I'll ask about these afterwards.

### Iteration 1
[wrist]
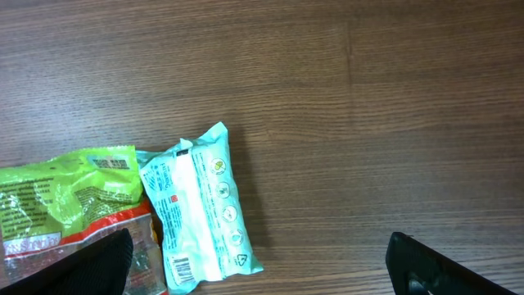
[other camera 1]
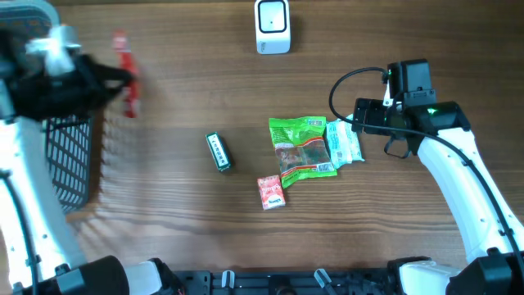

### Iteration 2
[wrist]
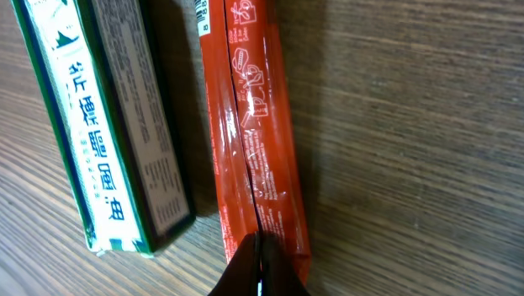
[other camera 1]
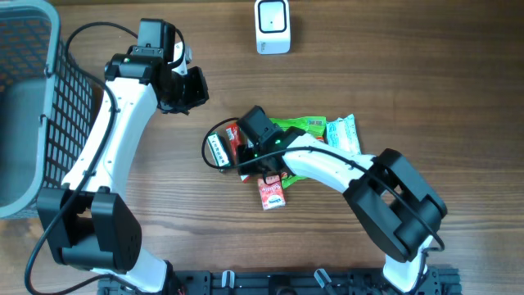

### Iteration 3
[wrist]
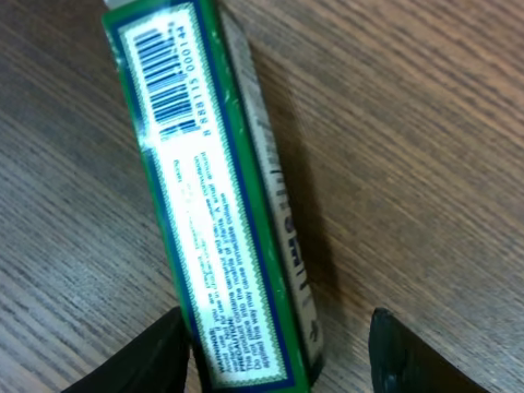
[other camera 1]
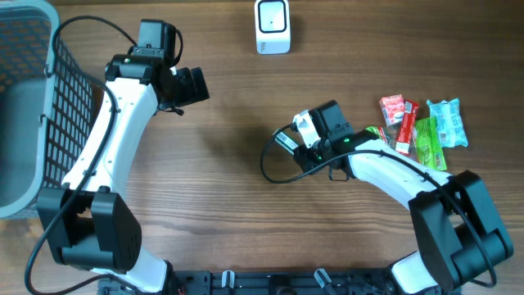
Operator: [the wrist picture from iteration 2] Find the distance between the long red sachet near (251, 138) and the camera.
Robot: 0.081m.
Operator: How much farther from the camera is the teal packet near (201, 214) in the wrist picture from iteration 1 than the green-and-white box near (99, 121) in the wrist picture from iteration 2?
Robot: 0.122m.
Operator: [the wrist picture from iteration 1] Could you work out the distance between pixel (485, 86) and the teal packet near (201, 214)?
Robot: 0.266m.
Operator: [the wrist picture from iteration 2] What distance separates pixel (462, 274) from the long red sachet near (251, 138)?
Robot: 0.070m.
